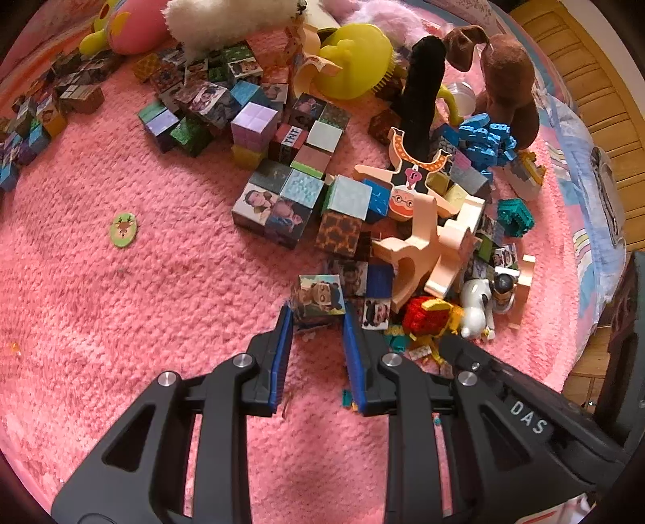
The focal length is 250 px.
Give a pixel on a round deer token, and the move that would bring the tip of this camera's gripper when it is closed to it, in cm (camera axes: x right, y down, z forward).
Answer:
(123,230), offset (-12.7, -5.2, -0.5)

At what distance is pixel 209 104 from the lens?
110mm

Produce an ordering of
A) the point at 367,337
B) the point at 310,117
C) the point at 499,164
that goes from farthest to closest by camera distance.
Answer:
the point at 499,164, the point at 310,117, the point at 367,337

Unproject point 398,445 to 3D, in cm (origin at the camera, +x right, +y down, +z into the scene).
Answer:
(2.0, 4.9, 4.8)

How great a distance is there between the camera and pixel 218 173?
15.0 cm

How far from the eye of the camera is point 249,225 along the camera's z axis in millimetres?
136

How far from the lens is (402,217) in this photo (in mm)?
162

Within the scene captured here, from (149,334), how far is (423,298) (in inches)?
7.09

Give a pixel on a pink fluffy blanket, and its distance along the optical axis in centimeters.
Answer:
(141, 302), 12.4 centimeters

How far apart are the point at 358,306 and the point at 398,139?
122mm

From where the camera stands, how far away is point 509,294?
17.0 cm

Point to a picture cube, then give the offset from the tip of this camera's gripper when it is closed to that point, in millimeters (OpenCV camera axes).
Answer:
(321, 298), offset (1, -15, -17)

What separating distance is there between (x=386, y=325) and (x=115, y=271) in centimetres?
18.0

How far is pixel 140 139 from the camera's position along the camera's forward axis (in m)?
0.140

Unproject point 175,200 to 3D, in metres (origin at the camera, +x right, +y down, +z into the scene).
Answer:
(-0.091, -0.036, 0.138)

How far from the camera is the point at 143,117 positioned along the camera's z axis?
0.127 metres

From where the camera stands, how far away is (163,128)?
12.8 centimetres

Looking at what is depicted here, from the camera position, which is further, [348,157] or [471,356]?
[348,157]

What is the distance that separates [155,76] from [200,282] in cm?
15.8

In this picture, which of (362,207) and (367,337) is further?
(362,207)
